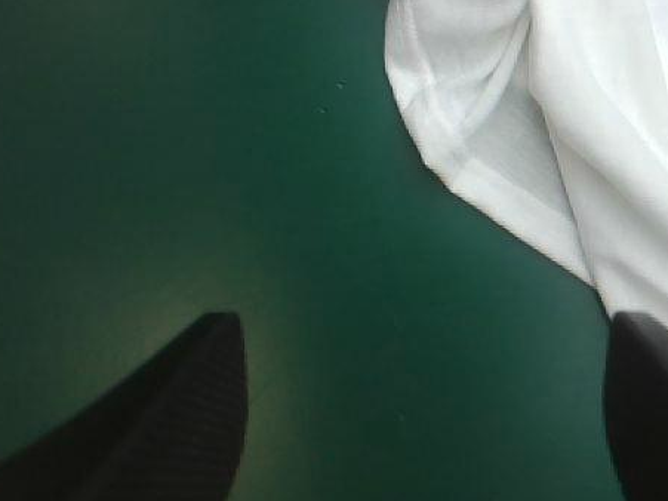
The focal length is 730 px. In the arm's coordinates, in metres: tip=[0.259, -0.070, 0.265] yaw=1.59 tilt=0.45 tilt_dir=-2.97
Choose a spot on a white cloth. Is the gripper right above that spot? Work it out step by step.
White cloth: at (645, 45)
Where the gripper would land: (462, 282)
Error right in the image ≈ 0.078 m
Error up in the image ≈ 0.095 m
Image right, in the arm's axes = (cos(yaw), sin(yaw)) = (cos(1.59), sin(1.59)) = (-0.019, 1.000)
Image up, in the arm's axes = (-sin(yaw), cos(yaw)) = (-1.000, -0.019)
Move = error right × image right + error up × image up = 0.078 × (-0.019, 1.000) + 0.095 × (-1.000, -0.019) = (-0.096, 0.076) m
New position = tip + move = (0.259, -0.070) + (-0.096, 0.076) = (0.163, 0.006) m
Distance to move = √((-0.096)² + 0.076²) = 0.122 m
Lined up (within 0.02 m)? 0.122 ≥ 0.02, so no
